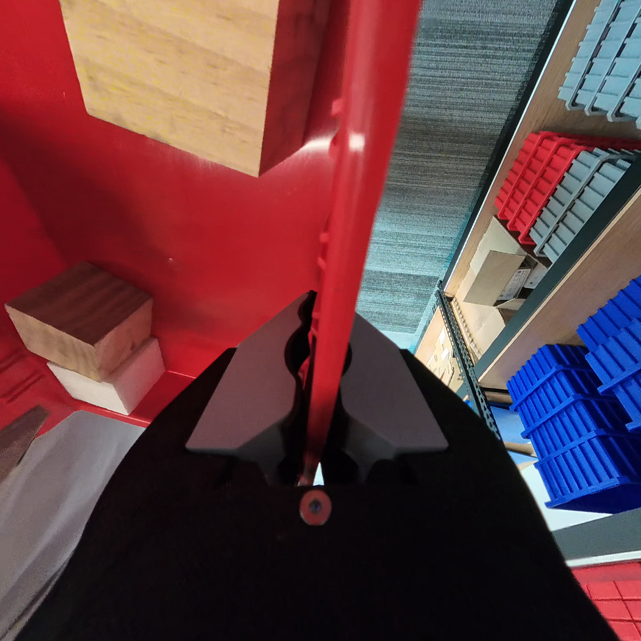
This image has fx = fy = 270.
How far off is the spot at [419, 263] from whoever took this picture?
139.9 centimetres
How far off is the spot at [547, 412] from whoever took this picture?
79.9 centimetres
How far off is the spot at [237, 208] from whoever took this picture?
14.0 centimetres
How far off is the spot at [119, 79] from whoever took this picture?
7.1 centimetres
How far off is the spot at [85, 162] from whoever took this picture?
13.9 centimetres
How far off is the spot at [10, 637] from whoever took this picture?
21.7 centimetres
